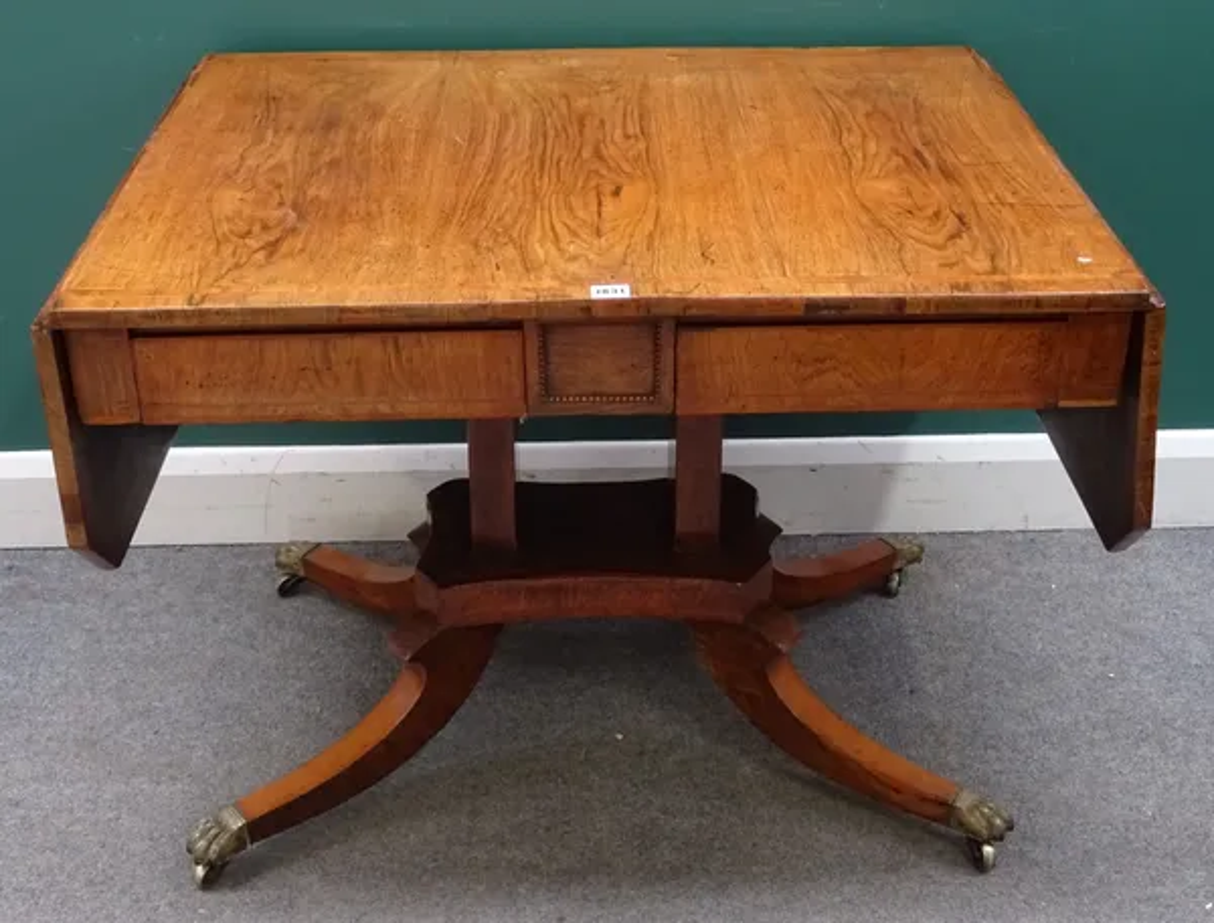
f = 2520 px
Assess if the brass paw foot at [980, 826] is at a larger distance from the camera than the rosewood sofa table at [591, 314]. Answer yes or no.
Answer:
yes
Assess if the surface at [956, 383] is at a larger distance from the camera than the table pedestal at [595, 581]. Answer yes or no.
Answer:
no
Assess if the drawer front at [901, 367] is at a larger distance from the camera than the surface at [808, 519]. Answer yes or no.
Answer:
no
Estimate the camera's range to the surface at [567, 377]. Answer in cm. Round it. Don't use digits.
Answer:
two hundred thirty centimetres
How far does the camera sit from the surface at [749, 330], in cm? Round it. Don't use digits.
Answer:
two hundred twenty-eight centimetres
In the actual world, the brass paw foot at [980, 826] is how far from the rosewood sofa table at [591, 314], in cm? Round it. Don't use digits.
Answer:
seventy-eight centimetres
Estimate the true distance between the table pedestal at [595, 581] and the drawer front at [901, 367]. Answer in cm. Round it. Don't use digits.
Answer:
fifty-two centimetres
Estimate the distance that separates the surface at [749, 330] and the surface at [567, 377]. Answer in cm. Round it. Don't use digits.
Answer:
seventeen centimetres
